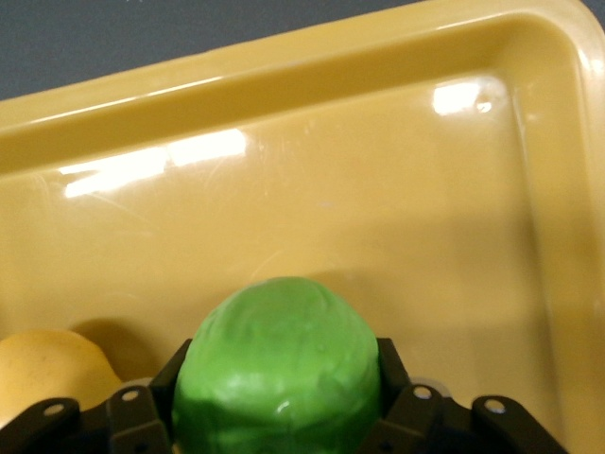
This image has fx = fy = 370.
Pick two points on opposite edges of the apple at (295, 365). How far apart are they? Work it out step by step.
Real size ≈ 6.5 cm
Opposite edges: (181, 365), (378, 365)
Apparent size = 378 − 181 = 197 px
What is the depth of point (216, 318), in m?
0.126
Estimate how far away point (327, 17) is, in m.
0.168
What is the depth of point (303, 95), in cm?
16.6
